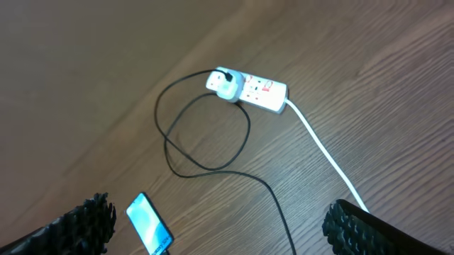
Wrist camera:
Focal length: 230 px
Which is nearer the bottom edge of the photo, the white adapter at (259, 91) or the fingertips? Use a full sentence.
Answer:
The fingertips are closer to the bottom edge than the white adapter at (259, 91).
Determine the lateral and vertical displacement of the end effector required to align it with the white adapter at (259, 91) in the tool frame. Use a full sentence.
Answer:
To line the gripper up with the white adapter at (259, 91) in its own frame, it should move 2.9 inches to the right and 2.9 inches down.
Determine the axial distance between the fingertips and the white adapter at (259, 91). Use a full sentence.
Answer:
Ignoring sideways offset, the white adapter at (259, 91) is ahead of the fingertips along the gripper's axis by 17.1 inches.
